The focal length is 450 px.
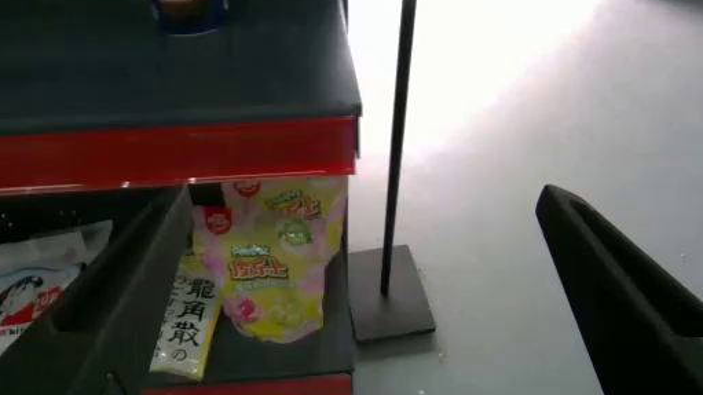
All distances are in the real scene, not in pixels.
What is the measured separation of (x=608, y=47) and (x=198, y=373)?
90.48 inches

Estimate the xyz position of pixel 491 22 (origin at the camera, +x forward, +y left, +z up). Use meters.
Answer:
(2.261, -0.675, 0.841)

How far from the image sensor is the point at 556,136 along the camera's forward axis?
5.895 ft

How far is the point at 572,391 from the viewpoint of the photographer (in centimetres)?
115.3

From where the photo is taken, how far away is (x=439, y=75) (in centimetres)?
200.7

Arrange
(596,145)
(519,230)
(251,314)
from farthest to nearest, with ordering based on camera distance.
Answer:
(596,145) > (519,230) > (251,314)

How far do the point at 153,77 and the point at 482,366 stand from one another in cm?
110.9

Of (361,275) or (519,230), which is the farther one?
(519,230)

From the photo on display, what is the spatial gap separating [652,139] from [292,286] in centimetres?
177.9

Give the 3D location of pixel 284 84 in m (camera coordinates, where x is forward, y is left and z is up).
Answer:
(0.335, 0.050, 0.083)

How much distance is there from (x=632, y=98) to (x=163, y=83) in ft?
6.93

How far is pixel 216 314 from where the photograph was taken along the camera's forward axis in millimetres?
659

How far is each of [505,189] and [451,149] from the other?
250 mm

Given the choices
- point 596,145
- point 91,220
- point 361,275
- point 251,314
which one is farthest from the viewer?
point 596,145

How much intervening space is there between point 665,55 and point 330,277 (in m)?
2.18

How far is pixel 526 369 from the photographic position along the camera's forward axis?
118.4 cm

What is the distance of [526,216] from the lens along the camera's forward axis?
1523mm

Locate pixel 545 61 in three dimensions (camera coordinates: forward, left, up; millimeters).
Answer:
(2094, -863, 605)

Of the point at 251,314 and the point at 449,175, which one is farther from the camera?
the point at 449,175

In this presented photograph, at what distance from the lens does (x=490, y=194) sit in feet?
5.20

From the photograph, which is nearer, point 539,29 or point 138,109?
point 138,109

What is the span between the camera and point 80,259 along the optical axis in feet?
2.25

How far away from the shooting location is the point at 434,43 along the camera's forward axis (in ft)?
7.06
